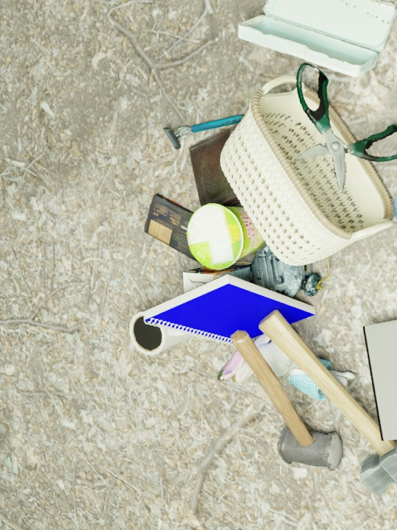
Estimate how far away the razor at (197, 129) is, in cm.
108.1
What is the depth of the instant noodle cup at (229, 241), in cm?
104.0
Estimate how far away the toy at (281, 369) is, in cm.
105.0
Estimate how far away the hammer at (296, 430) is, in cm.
99.1
